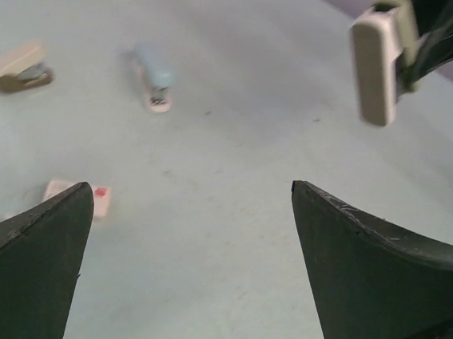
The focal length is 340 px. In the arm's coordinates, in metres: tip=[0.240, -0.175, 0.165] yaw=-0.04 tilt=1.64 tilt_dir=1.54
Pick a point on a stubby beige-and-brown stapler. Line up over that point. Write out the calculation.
Stubby beige-and-brown stapler: at (21, 71)
Where the gripper would land: (153, 313)
Gap right in the picture: about -0.174 m
Gap up in the picture: about 0.241 m
Picture right, in the arm's axes = (cos(yaw), sin(yaw)) = (cos(-0.04), sin(-0.04)) = (0.999, -0.040)
Picture up, in the arm's axes = (-sin(yaw), cos(yaw)) = (0.040, 0.999)
Move = gap right * picture right + gap up * picture up = -0.174 * (0.999, -0.040) + 0.241 * (0.040, 0.999) = (-0.164, 0.248) m
Target = tip + move = (0.240, -0.175) + (-0.164, 0.248) = (0.076, 0.073) m
Length of the move = sqrt((-0.164)^2 + 0.248^2) = 0.297 m
Lined up before the move (within 0.02 m)? 0.297 >= 0.02, so no
